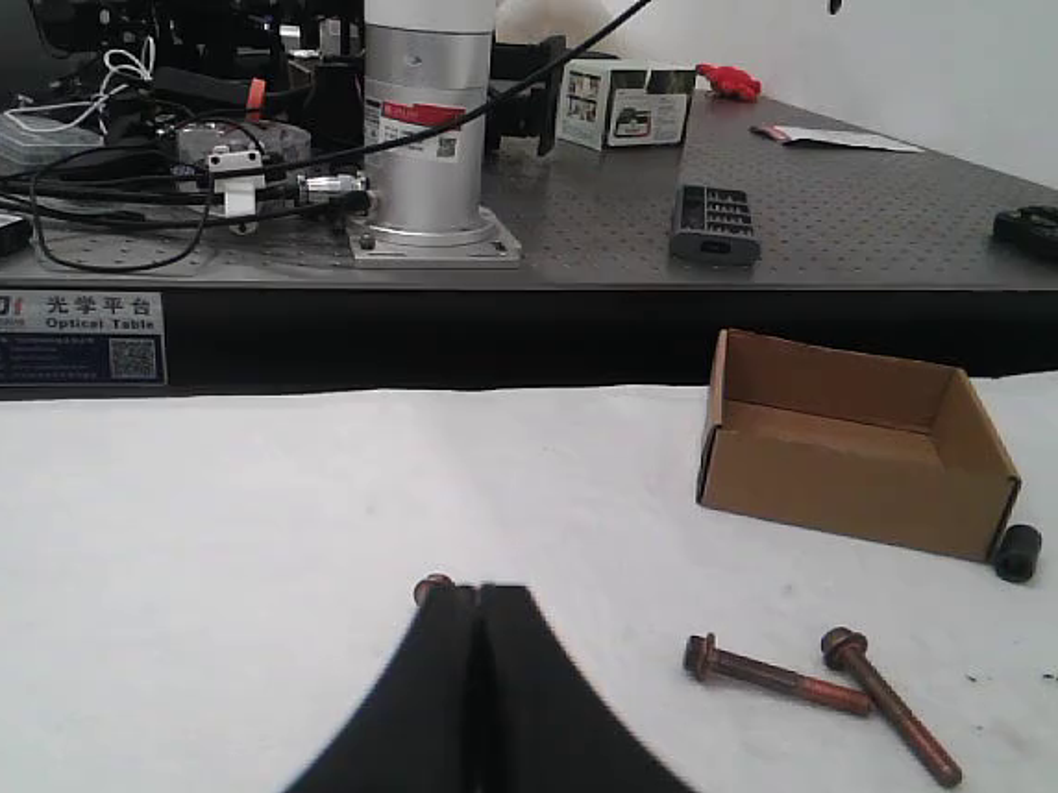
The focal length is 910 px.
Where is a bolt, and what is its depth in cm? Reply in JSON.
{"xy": [842, 646], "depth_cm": 38.9}
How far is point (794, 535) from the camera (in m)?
0.490
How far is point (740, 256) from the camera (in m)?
0.754
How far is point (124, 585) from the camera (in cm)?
47.2
